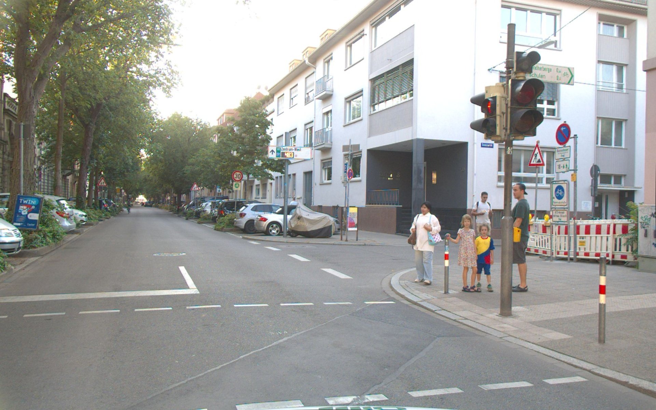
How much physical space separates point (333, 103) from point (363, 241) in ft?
46.2

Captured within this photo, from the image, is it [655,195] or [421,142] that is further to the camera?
[421,142]

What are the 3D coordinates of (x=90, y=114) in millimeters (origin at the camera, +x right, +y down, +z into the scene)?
(-14275, -4873, 32342)

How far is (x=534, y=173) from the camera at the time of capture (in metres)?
25.3

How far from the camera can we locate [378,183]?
28458mm

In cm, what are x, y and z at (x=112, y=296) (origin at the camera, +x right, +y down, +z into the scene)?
(-348, 142, 867)

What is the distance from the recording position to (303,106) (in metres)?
39.9

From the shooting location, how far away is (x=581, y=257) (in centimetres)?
1552

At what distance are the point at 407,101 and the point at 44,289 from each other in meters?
18.1

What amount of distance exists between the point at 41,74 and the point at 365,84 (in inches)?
640

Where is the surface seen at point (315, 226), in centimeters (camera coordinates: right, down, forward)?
(-73, 97, 2266)

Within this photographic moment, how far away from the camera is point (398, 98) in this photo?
25373 mm

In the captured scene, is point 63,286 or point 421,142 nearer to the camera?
point 63,286

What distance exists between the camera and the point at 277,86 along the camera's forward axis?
45.4m

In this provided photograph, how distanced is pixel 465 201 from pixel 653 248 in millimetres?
12136

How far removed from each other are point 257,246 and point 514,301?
11.5 metres

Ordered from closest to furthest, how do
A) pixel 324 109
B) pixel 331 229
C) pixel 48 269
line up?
1. pixel 48 269
2. pixel 331 229
3. pixel 324 109

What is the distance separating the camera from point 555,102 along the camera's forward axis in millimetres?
25618

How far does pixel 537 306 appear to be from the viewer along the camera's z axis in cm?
832

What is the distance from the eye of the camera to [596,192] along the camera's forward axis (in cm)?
2439

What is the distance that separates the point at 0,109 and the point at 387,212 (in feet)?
91.2

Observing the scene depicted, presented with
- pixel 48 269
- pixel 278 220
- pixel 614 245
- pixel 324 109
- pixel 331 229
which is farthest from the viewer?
pixel 324 109

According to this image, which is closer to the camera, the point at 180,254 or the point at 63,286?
the point at 63,286
